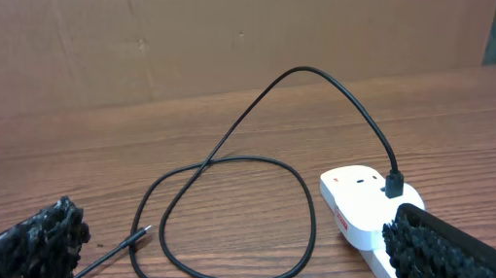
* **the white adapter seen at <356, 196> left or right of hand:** right
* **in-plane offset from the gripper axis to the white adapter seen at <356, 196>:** right 10 cm and down 12 cm
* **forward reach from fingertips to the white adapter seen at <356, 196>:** 14 cm
